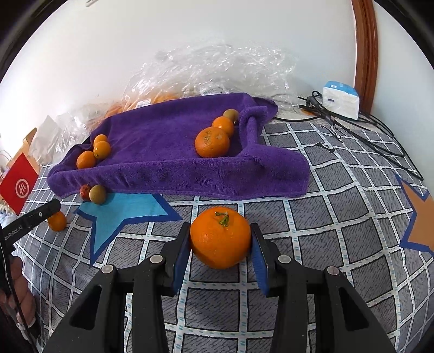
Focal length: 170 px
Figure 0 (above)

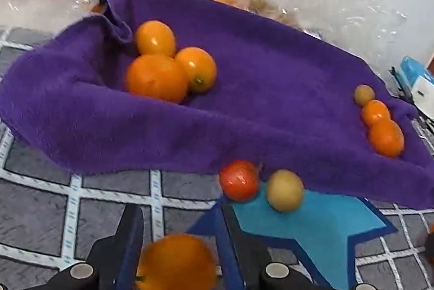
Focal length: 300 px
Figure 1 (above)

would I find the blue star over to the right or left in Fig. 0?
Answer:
left
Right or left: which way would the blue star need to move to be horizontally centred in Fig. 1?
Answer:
left
